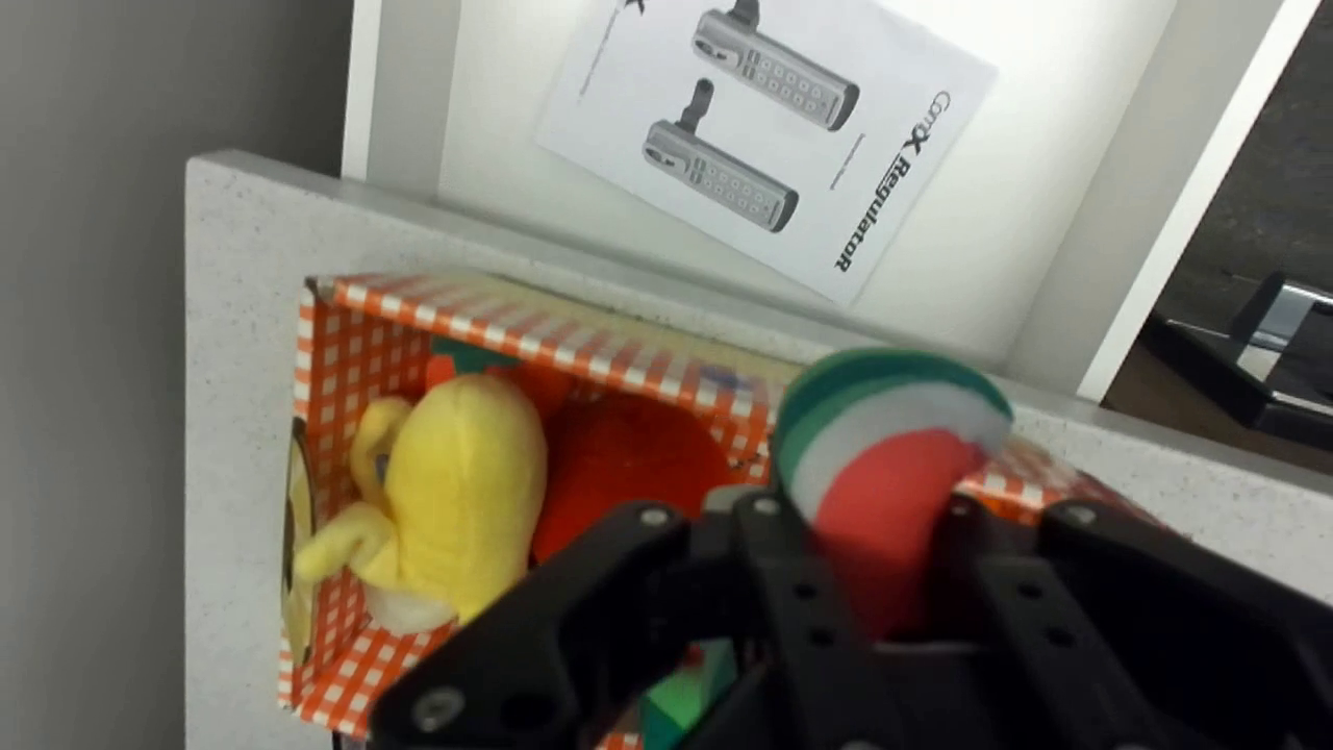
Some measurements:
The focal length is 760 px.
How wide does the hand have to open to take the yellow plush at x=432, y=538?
The yellow plush at x=432, y=538: about 2.8 in.

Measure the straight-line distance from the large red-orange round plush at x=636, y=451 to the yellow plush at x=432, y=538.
~3.0 in

